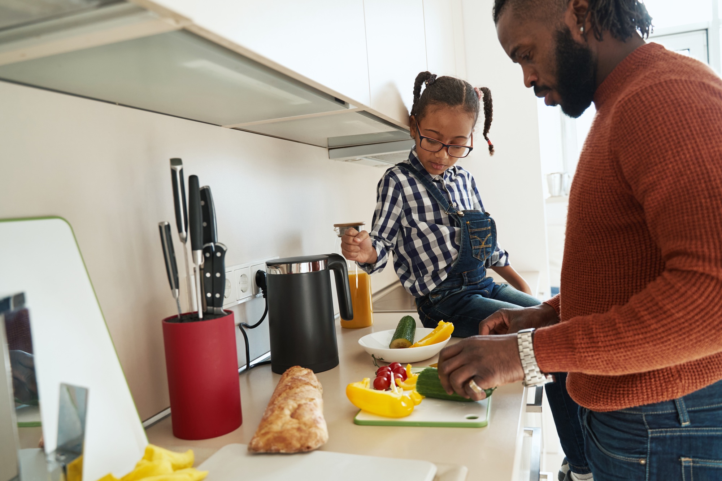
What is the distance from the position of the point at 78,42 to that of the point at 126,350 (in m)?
0.50

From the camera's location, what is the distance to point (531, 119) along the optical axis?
2242mm

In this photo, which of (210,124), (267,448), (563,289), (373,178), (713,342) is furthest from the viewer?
(373,178)

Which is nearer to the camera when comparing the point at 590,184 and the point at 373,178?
the point at 590,184

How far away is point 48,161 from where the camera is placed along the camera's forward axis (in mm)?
708

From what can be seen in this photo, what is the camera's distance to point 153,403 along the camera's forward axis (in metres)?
0.89

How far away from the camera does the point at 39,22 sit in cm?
52

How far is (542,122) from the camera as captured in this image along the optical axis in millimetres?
2471

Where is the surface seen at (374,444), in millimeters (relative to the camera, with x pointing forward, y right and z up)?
(727, 19, -285)

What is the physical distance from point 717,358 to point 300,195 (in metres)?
1.03

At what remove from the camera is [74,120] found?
75 cm

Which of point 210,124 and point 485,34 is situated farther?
point 485,34

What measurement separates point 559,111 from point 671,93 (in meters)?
3.07

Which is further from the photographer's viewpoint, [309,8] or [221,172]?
[221,172]

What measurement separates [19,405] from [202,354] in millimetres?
225

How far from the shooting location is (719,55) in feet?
10.0

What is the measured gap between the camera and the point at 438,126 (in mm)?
1354

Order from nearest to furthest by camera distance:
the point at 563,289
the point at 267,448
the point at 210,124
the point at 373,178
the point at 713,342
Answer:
the point at 713,342 → the point at 267,448 → the point at 563,289 → the point at 210,124 → the point at 373,178

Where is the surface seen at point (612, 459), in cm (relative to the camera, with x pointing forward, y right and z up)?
(75, 36, -31)

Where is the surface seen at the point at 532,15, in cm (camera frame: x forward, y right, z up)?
(75, 25, 33)

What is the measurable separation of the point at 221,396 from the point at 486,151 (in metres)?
1.85

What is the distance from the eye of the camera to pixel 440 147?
1.36 metres

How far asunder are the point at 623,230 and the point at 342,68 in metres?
0.51
